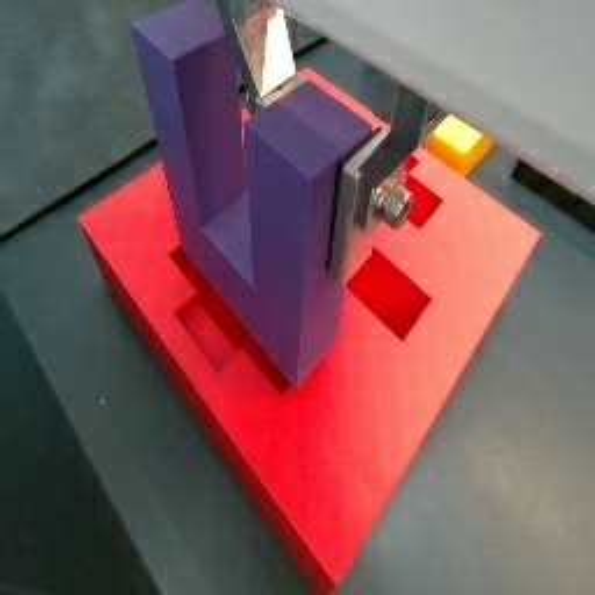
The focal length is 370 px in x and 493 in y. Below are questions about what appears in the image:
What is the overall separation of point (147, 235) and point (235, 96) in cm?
10.9

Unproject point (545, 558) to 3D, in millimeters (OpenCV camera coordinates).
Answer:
(147, 112, 208)

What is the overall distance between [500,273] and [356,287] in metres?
0.097

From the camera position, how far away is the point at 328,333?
173 millimetres

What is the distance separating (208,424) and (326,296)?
0.102m

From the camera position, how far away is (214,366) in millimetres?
210

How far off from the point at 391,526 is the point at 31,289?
11.39 inches

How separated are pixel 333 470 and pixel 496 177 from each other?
1.031ft

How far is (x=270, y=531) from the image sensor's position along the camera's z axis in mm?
207

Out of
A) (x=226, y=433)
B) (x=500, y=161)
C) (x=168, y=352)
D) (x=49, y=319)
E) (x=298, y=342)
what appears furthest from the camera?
(x=500, y=161)

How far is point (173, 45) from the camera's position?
0.139m

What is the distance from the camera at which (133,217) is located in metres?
0.246

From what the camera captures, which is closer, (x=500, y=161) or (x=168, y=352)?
(x=168, y=352)

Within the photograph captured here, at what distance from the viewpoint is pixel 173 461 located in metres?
0.223

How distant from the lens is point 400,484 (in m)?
0.224

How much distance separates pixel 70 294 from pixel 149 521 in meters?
0.152

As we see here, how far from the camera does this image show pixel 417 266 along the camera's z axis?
237mm

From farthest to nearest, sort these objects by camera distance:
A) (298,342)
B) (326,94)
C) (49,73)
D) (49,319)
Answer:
(49,73) → (49,319) → (298,342) → (326,94)

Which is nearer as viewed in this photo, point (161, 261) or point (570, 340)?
point (161, 261)

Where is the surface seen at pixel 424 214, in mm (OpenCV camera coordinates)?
(106, -51, 288)

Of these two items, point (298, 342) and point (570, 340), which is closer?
point (298, 342)

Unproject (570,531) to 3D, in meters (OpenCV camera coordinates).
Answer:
(0.167, 0.103, 0.216)

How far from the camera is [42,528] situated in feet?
0.504
